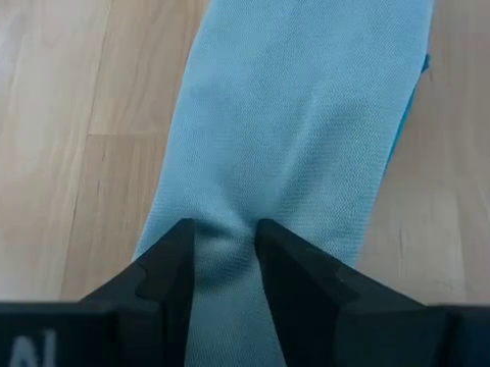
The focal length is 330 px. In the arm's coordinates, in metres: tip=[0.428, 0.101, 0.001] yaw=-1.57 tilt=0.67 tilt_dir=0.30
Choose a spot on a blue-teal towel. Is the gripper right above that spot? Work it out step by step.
Blue-teal towel: pixel (305, 65)
Spot straight below the gripper: (233, 241)
Gap right in the picture: about 0.028 m
Gap up in the picture: about 0.062 m
Picture right, in the arm's axes = (cos(yaw), sin(yaw)) = (cos(-1.57), sin(-1.57)) = (0.001, -1.000)
Picture up, in the arm's axes = (-sin(yaw), cos(yaw)) = (1.000, 0.001)
Move = gap right * picture right + gap up * picture up = 0.028 * (0.001, -1.000) + 0.062 * (1.000, 0.001) = (0.062, -0.028) m
New position = tip + move = (0.428, 0.101) + (0.062, -0.028) = (0.490, 0.073) m
Distance to move = sqrt(0.062^2 + (-0.028)^2) = 0.068 m
Lined up (within 0.02 m)? 0.068 >= 0.02, so no
